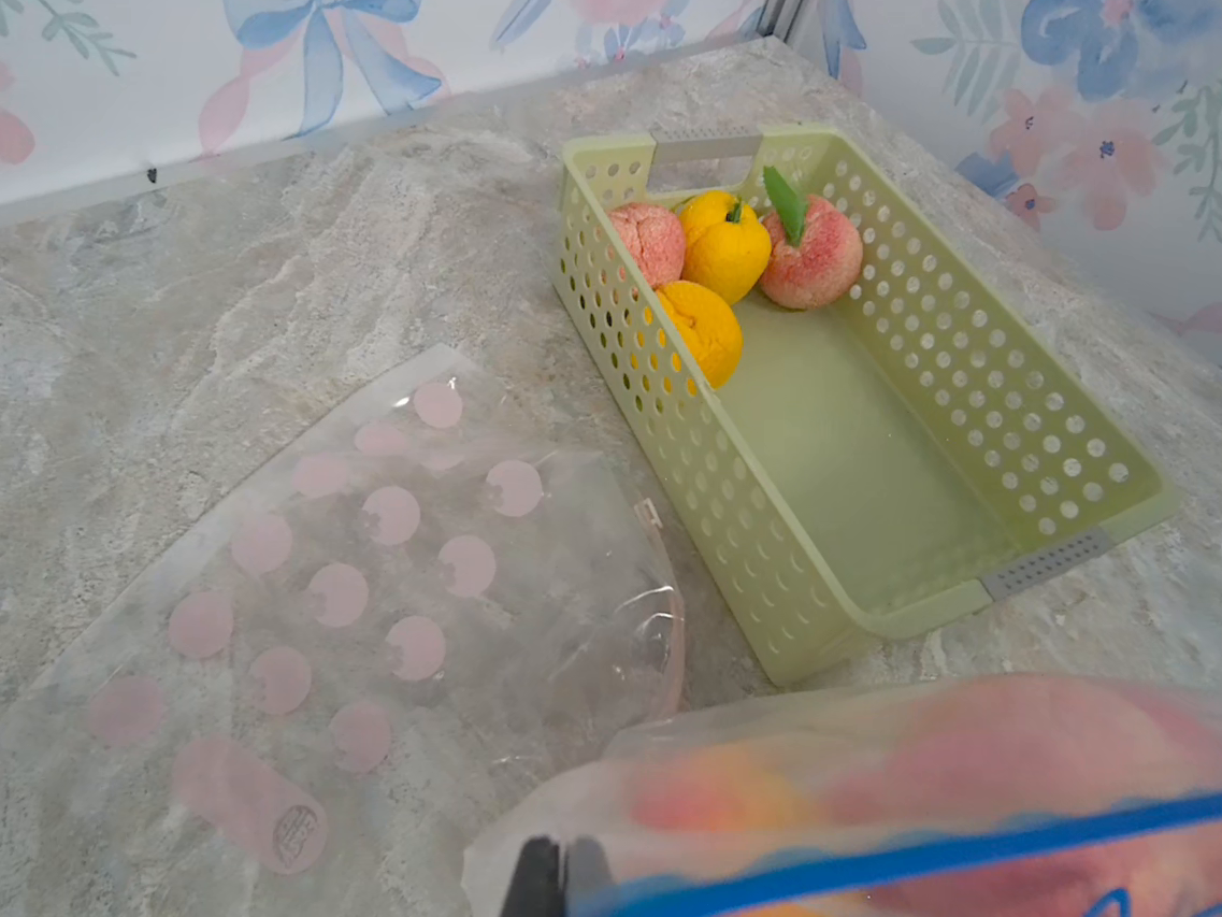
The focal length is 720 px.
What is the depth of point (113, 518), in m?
0.315
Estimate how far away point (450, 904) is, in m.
0.262
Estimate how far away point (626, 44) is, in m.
0.668
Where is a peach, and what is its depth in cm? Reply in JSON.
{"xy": [810, 273], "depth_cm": 45.4}
